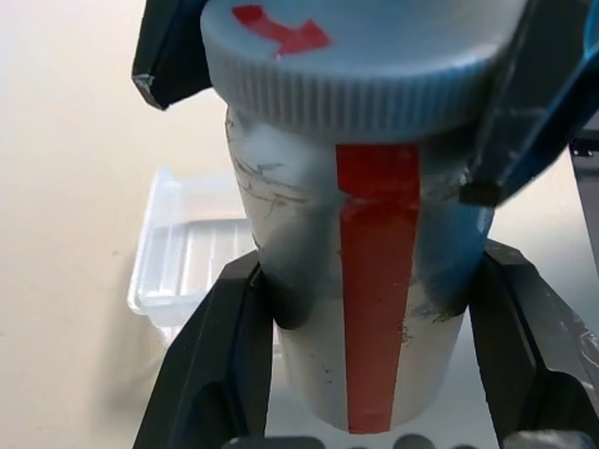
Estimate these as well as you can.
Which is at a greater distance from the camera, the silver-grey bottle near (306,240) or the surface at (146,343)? The surface at (146,343) is more distant.
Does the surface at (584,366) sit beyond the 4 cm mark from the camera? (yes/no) Yes.
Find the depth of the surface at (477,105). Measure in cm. Looks like 6.5 cm.
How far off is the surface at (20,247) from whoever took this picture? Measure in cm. It's about 28.9 cm away.
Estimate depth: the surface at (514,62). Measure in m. It's about 0.062 m away.
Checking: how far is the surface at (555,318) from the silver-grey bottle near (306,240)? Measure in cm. Around 4.5 cm, point to point.
